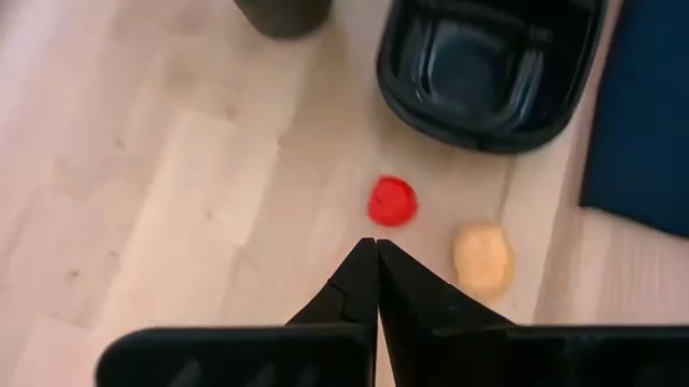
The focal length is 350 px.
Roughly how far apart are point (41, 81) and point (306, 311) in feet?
1.19

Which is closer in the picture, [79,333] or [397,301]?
[397,301]

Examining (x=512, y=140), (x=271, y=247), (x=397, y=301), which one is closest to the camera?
(x=397, y=301)

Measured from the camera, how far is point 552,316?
0.852 feet

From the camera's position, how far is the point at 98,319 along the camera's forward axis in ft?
0.83

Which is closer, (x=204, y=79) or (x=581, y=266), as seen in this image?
(x=581, y=266)

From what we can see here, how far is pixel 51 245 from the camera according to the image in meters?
0.27

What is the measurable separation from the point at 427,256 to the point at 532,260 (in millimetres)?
82

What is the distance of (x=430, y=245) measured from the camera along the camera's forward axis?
10.80 inches

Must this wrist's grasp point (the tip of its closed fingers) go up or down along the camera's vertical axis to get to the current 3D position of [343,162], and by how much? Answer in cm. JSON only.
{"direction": "up", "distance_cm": 4.7}

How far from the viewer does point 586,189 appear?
0.916 ft

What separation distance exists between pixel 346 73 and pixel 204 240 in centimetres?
18.2

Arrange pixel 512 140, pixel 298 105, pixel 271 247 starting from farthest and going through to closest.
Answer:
pixel 298 105
pixel 271 247
pixel 512 140

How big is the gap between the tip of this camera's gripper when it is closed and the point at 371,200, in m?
0.16

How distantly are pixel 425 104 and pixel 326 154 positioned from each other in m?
0.09

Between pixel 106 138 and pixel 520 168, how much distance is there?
345 millimetres

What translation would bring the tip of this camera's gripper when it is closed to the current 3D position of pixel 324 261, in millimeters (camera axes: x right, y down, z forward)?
(-27, 30, 156)

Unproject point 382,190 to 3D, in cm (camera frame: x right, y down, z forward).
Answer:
(2.7, -0.5, 26.3)

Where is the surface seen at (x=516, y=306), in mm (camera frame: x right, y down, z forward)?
(127, 83, 261)

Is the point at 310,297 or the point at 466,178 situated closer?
the point at 310,297

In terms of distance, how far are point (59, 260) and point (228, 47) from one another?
0.715ft

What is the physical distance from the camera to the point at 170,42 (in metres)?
0.31

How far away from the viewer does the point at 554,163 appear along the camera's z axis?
29.0cm

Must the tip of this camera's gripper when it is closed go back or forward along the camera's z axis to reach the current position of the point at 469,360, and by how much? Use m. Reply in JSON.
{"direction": "back", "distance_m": 0.064}

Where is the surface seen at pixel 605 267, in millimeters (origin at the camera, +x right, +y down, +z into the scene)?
(200, 55, 268)

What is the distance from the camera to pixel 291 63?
0.30m

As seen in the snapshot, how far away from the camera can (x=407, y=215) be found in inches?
10.35
